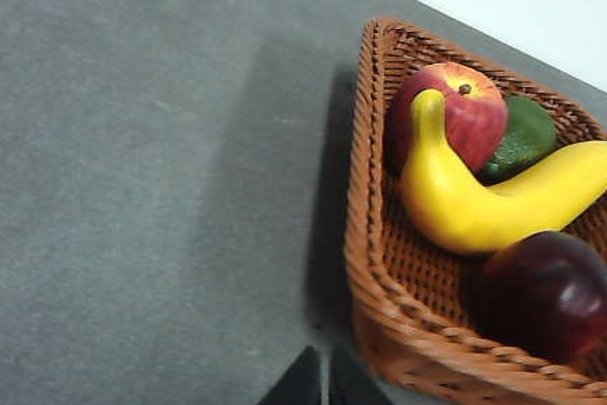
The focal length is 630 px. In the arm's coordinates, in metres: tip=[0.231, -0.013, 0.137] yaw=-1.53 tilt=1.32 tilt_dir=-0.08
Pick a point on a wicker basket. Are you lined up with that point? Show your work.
Wicker basket: at (387, 284)
Where the gripper would land if it went straight down: below the picture
Offset right in the picture ≈ 0.045 m
Offset up in the picture ≈ 0.088 m
Picture right, in the arm's axes = (cos(yaw), sin(yaw)) = (cos(-1.53), sin(-1.53)) = (0.041, -0.999)
Picture up, in the arm's axes = (-sin(yaw), cos(yaw)) = (0.999, 0.041)
Move = offset right × picture right + offset up × picture up = 0.045 × (0.041, -0.999) + 0.088 × (0.999, 0.041) = (0.090, -0.041) m
Target = tip + move = (0.231, -0.013) + (0.090, -0.041) = (0.321, -0.054) m
Length of the move = √(0.090² + (-0.041)²) = 0.099 m
Lined up (within 0.02 m)? 0.099 ≥ 0.02, so no
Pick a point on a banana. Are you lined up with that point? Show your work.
Banana: at (481, 201)
Where the gripper would land if it went straight down: below the picture
Offset right in the picture ≈ 0.109 m
Offset up in the picture ≈ 0.181 m
Picture right, in the arm's axes = (cos(yaw), sin(yaw)) = (cos(-1.53), sin(-1.53)) = (0.041, -0.999)
Picture up, in the arm's axes = (-sin(yaw), cos(yaw)) = (0.999, 0.041)
Move = offset right × picture right + offset up × picture up = 0.109 × (0.041, -0.999) + 0.181 × (0.999, 0.041) = (0.185, -0.101) m
Target = tip + move = (0.231, -0.013) + (0.185, -0.101) = (0.416, -0.114) m
Length of the move = √(0.185² + (-0.101)²) = 0.211 m
Lined up (within 0.02 m)? 0.211 ≥ 0.02, so no
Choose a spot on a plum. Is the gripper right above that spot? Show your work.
Plum: at (546, 292)
Where the gripper would land if it went straight down: below the picture
Offset right in the picture ≈ 0.131 m
Offset up in the picture ≈ 0.125 m
Picture right, in the arm's axes = (cos(yaw), sin(yaw)) = (cos(-1.53), sin(-1.53)) = (0.041, -0.999)
Picture up, in the arm's axes = (-sin(yaw), cos(yaw)) = (0.999, 0.041)
Move = offset right × picture right + offset up × picture up = 0.131 × (0.041, -0.999) + 0.125 × (0.999, 0.041) = (0.130, -0.126) m
Target = tip + move = (0.231, -0.013) + (0.130, -0.126) = (0.361, -0.139) m
Length of the move = √(0.130² + (-0.126)²) = 0.181 m
Lined up (within 0.02 m)? 0.181 ≥ 0.02, so no
